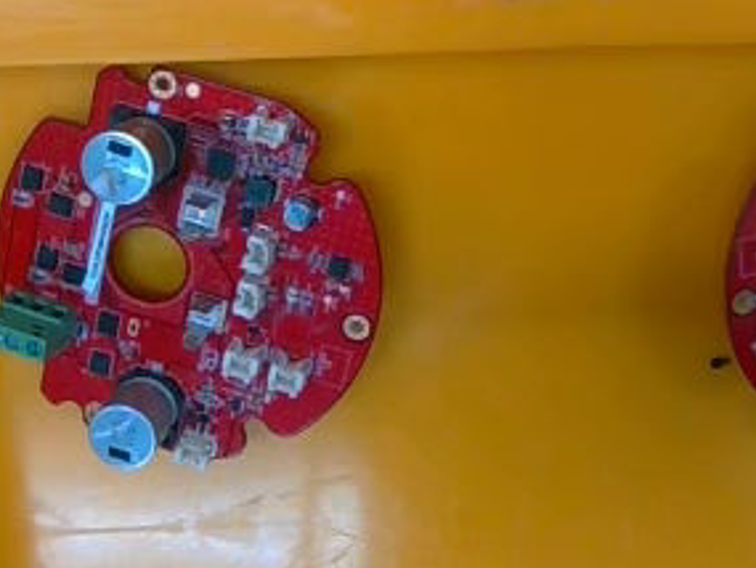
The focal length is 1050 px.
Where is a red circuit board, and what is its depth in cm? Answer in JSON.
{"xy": [46, 216], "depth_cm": 24.1}
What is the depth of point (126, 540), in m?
0.272
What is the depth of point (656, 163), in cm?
24.5
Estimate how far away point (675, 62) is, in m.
0.238
